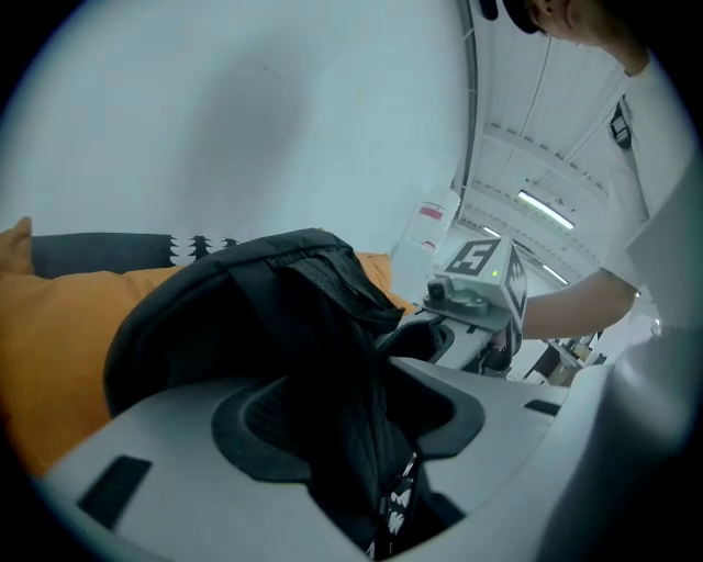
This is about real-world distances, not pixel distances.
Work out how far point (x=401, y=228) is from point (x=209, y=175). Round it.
50 in

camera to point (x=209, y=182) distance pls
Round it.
10 in

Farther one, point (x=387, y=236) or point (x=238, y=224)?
point (x=387, y=236)

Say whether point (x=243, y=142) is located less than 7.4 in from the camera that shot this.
no

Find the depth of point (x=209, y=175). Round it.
10 in

